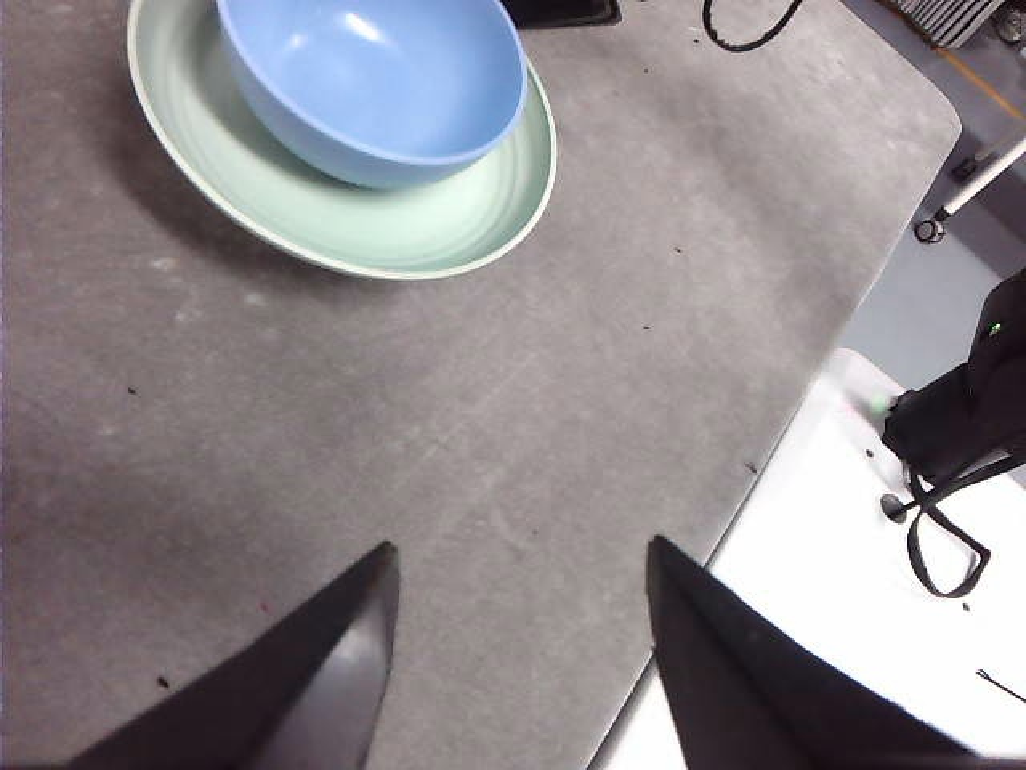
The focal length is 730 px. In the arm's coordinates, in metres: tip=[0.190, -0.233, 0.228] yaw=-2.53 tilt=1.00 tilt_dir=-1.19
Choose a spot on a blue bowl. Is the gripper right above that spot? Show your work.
Blue bowl: at (372, 77)
Going straight down, the gripper lands at: (353, 750)
Error right in the picture ~ -0.041 m, after correcting for the viewing angle (in raw pixels, the point is right of the landing spot)
Error up in the picture ~ 0.323 m
Picture right, in the arm's axes = (cos(yaw), sin(yaw)) = (cos(-2.53), sin(-2.53)) = (-0.819, -0.574)
Picture up, in the arm's axes = (-sin(yaw), cos(yaw)) = (0.574, -0.819)
Move = error right * picture right + error up * picture up = -0.041 * (-0.819, -0.574) + 0.323 * (0.574, -0.819) = (0.219, -0.241) m
Goal = tip + move = (0.190, -0.233) + (0.219, -0.241) = (0.409, -0.474) m
Length of the move = sqrt(0.219**2 + (-0.241)**2) = 0.326 m
Lined up (within 0.02 m)? 0.326 >= 0.02, so no
